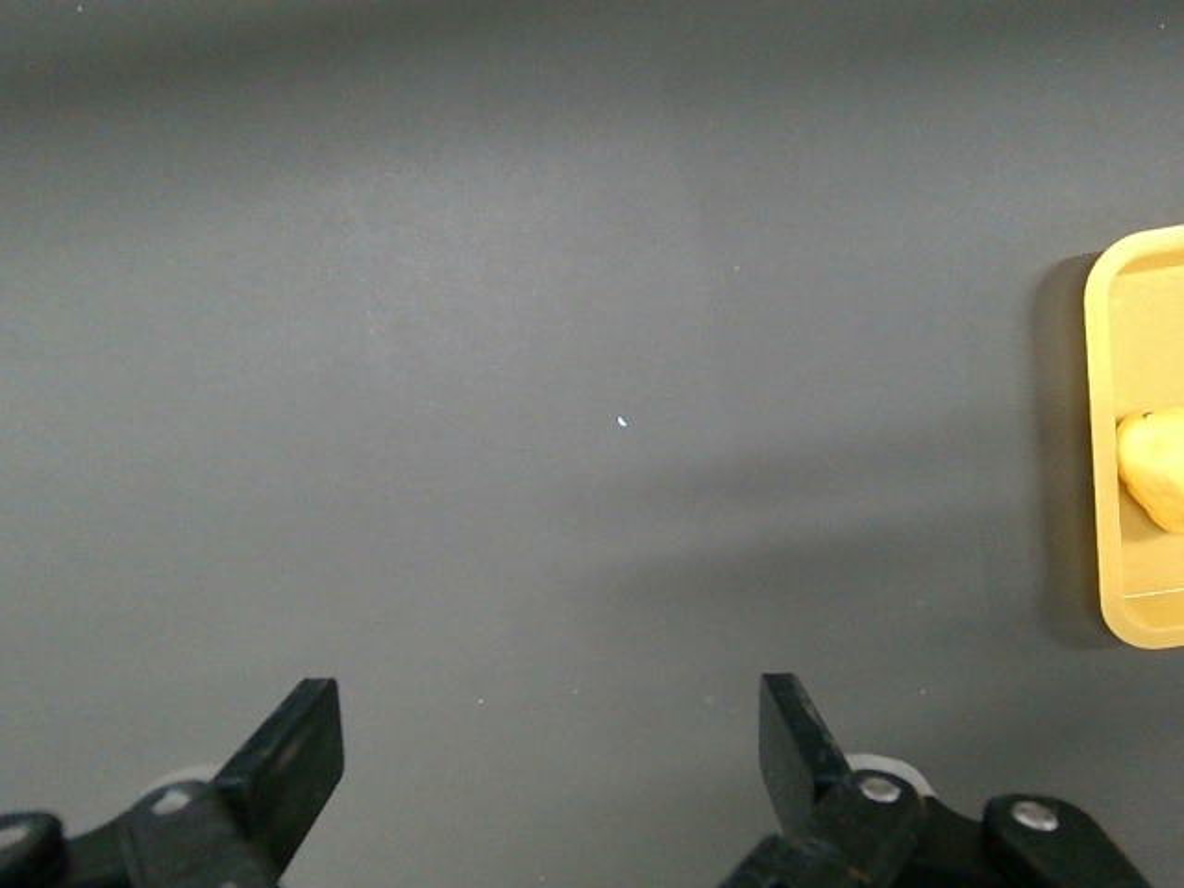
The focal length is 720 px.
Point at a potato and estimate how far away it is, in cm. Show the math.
Location: (1155, 467)
Endpoints: (1149, 413), (1149, 517)
Size in pixels = 517 - 413 = 104 px
Actual size ~ 6.6 cm
Distance from the camera = focal length * actual size / size in pixels = 720 * 6.6 / 104 = 45.7 cm
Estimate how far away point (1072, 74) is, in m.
0.43
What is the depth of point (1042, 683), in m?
0.49
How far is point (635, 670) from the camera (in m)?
0.50
